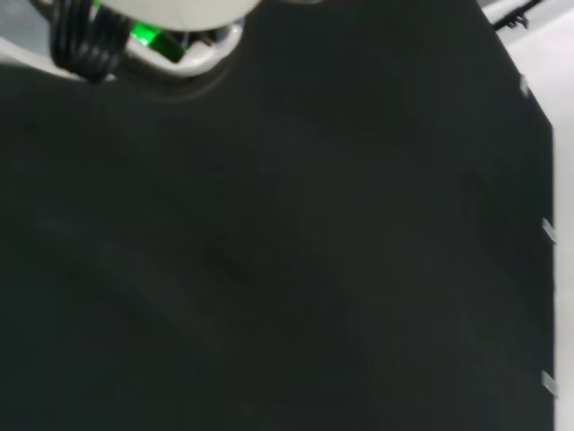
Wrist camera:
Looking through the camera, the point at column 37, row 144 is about 30 cm away.
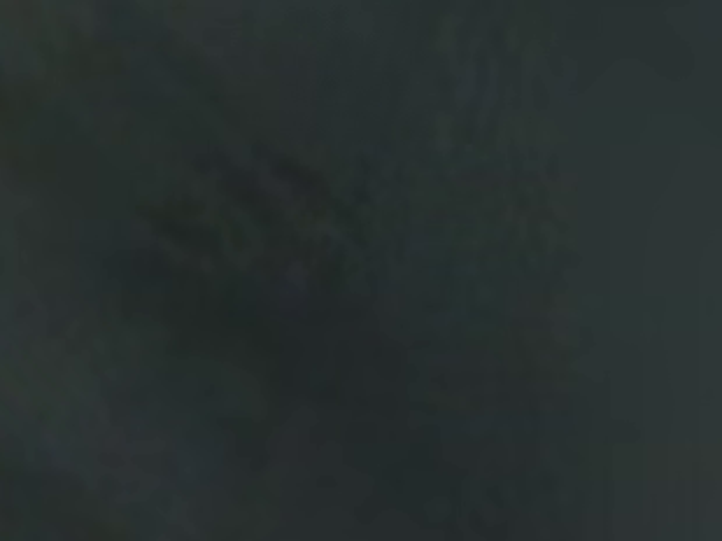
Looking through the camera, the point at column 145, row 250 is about 36 cm away.
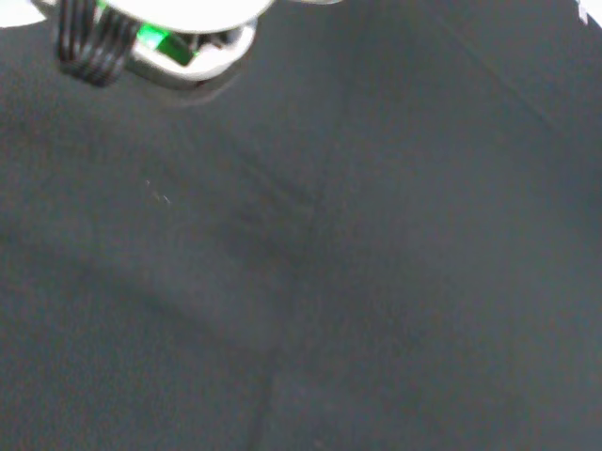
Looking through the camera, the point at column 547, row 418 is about 48 cm away.
